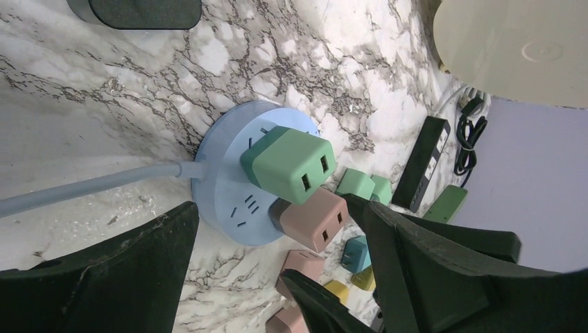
To move the black power strip to the centre of the picture, should it be slid right or left?
Left.

If a marble started at the black power strip and rolled straight toward the left edge of the photo, would it cross the photo's centre line?
Yes.

Is the claim 'the round blue socket is nearer the camera than the black power strip' false?
No.

Is the claim 'the black power strip is nearer the camera than the round blue socket' true?
No.

